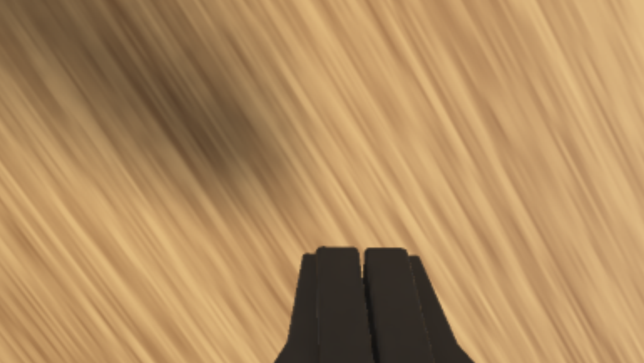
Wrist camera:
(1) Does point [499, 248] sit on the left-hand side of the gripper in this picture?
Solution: No.
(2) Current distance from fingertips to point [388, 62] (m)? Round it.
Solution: ~0.05 meters.
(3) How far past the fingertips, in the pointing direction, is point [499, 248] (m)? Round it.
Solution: ~0.03 meters.
